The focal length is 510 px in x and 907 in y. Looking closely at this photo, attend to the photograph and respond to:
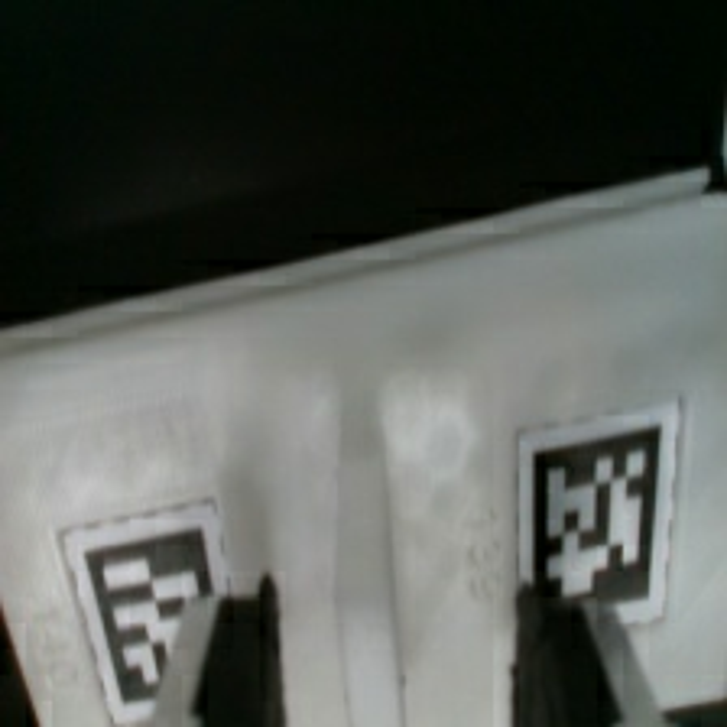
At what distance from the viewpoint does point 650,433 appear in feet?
0.264

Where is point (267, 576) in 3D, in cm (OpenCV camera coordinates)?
(-1.7, 2.1, 8.6)

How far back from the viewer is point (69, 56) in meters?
0.077

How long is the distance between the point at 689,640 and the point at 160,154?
10.1 cm

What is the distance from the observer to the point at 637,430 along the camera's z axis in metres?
0.080

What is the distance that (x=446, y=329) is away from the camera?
76mm

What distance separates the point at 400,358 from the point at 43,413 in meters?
0.055

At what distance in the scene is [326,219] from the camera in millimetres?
84

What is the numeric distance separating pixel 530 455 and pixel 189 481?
2.13 inches

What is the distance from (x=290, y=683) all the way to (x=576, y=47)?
7.6 centimetres

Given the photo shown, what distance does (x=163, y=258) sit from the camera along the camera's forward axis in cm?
8.5

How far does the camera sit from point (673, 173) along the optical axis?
7.9 cm

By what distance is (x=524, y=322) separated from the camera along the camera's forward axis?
76 millimetres

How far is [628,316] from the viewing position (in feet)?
0.248

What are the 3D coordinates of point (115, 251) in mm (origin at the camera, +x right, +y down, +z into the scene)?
(-42, -10, 84)

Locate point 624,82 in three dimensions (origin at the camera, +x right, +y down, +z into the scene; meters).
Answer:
(0.040, -0.024, 0.080)

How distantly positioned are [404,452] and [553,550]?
1.08 inches

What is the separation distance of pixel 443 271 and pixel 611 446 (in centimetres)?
3.2
